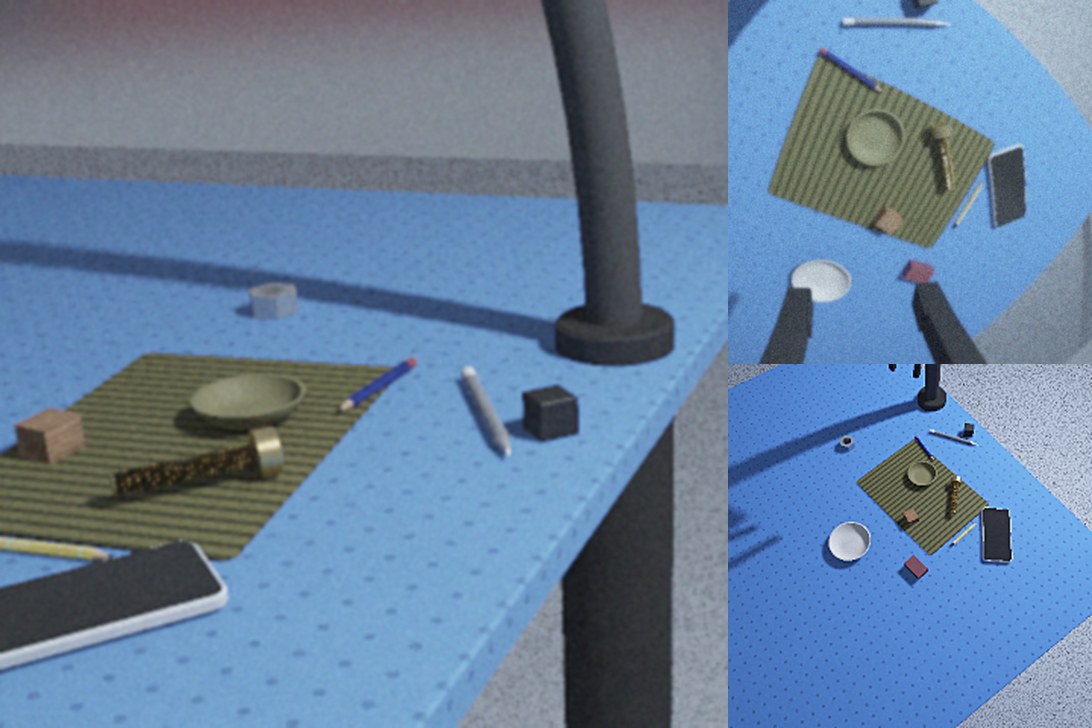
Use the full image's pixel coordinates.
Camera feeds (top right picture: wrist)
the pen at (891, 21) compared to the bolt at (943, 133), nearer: the pen
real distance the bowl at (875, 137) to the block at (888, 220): 12.8 centimetres
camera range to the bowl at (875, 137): 39.4 centimetres
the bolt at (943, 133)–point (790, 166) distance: 22.3 centimetres
